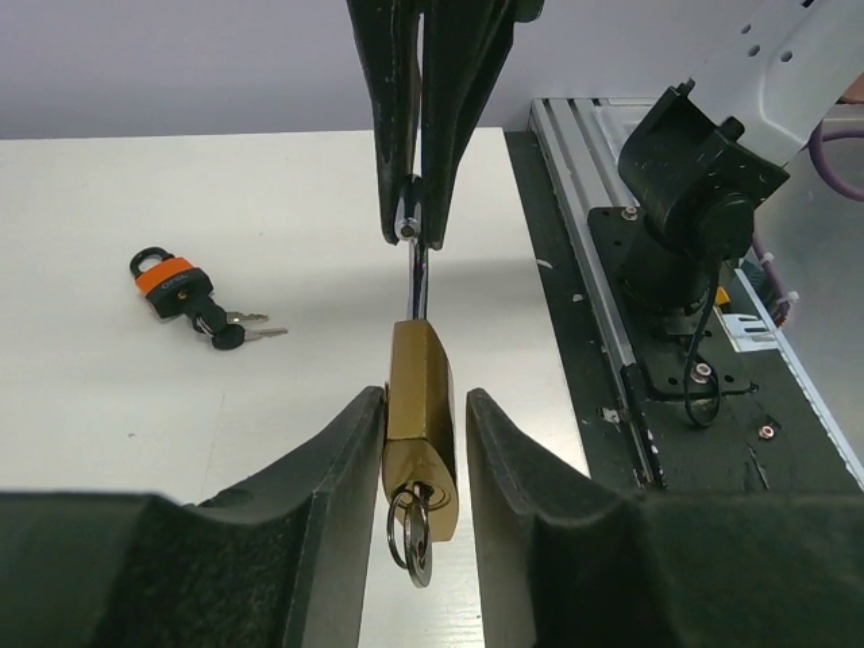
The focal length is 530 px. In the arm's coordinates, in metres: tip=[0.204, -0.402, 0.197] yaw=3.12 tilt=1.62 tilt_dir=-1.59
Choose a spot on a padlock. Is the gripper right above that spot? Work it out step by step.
Padlock: at (169, 284)
Where the gripper would land: (421, 396)
Error right in the picture ≈ -0.195 m
Error up in the picture ≈ 0.205 m
Picture right, in the arm's axes = (cos(yaw), sin(yaw)) = (cos(3.12), sin(3.12)) = (-1.000, 0.022)
Picture up, in the arm's axes = (-sin(yaw), cos(yaw)) = (-0.022, -1.000)
Move = error right × picture right + error up × picture up = -0.195 × (-1.000, 0.022) + 0.205 × (-0.022, -1.000) = (0.190, -0.209) m
New position = tip + move = (0.204, -0.402) + (0.190, -0.209) = (0.394, -0.611) m
Length of the move = √(0.190² + (-0.209)²) = 0.282 m
Lined up (within 0.02 m)? 0.282 ≥ 0.02, so no
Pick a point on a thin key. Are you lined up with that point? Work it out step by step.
Thin key: at (235, 317)
Where the gripper would land: (421, 396)
Error right in the picture ≈ -0.147 m
Error up in the picture ≈ 0.190 m
Picture right, in the arm's axes = (cos(yaw), sin(yaw)) = (cos(3.12), sin(3.12)) = (-1.000, 0.022)
Picture up, in the arm's axes = (-sin(yaw), cos(yaw)) = (-0.022, -1.000)
Move = error right × picture right + error up × picture up = -0.147 × (-1.000, 0.022) + 0.190 × (-0.022, -1.000) = (0.143, -0.193) m
New position = tip + move = (0.204, -0.402) + (0.143, -0.193) = (0.347, -0.595) m
Length of the move = √(0.143² + (-0.193)²) = 0.240 m
Lined up (within 0.02 m)? 0.240 ≥ 0.02, so no
